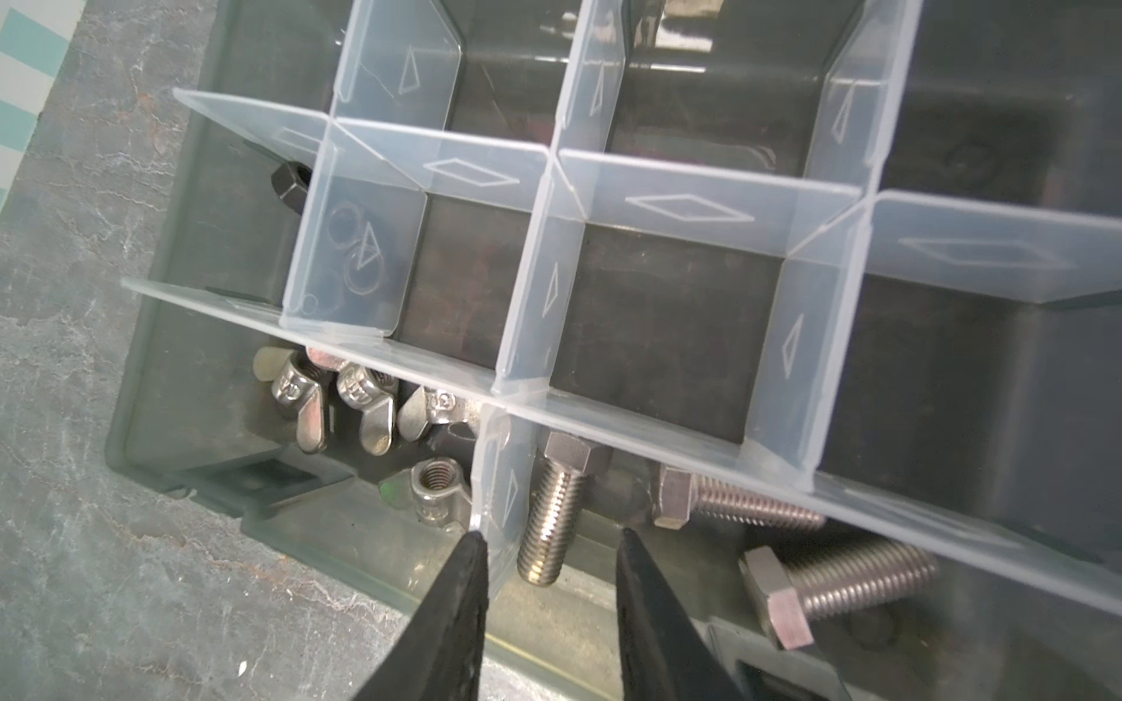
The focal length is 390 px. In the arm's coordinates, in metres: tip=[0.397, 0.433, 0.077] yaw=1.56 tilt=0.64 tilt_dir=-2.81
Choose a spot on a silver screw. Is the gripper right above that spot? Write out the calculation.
Silver screw: pixel (555, 503)
Going straight down, the gripper lands at: (576, 511)
Offset right in the picture ≈ -0.007 m
Offset up in the picture ≈ 0.002 m
Picture right, in the arm's axes = (cos(yaw), sin(yaw)) = (cos(1.56), sin(1.56)) = (0.011, 1.000)
Picture up, in the arm's axes = (-sin(yaw), cos(yaw)) = (-1.000, 0.011)
Move = offset right × picture right + offset up × picture up = -0.007 × (0.011, 1.000) + 0.002 × (-1.000, 0.011) = (-0.002, -0.007) m
New position = tip + move = (0.397, 0.433) + (-0.002, -0.007) = (0.395, 0.426) m
Distance to move = √((-0.002)² + (-0.007)²) = 0.007 m
Lined up (within 0.02 m)? 0.007 < 0.02, so yes
